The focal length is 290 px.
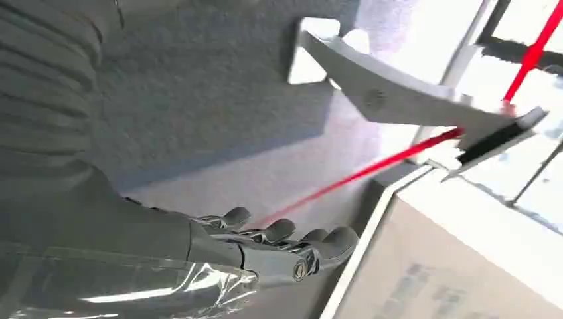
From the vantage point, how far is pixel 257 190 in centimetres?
196.7

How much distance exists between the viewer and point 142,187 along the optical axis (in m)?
1.37

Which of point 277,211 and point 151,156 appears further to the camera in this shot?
point 277,211

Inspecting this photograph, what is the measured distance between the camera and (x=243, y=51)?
1326 millimetres

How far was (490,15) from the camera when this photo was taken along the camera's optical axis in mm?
2621

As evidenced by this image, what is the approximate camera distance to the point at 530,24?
2.53 metres

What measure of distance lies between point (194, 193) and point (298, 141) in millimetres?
756

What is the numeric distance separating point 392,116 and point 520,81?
1.850 ft

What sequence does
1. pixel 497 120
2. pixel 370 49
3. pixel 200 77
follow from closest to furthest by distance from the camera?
1. pixel 497 120
2. pixel 200 77
3. pixel 370 49

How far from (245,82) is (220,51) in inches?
8.47

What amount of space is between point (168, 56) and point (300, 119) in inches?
36.41

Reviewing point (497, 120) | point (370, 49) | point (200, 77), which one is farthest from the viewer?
point (370, 49)

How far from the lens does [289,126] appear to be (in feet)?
5.93

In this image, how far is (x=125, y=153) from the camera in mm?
1225

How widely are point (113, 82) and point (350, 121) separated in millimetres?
1645

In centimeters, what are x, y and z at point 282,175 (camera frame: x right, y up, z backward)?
(0.3, -9.6, -204.8)

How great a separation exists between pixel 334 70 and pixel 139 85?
81.3 centimetres

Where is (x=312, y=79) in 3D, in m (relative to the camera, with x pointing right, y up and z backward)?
(0.174, 0.472, -1.651)

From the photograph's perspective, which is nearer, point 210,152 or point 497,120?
point 497,120

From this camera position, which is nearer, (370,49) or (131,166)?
(131,166)

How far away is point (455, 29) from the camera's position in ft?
8.30

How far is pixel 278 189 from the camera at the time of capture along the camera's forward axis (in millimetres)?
2114

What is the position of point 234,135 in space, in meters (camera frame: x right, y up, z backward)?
(-0.260, 0.139, -1.562)
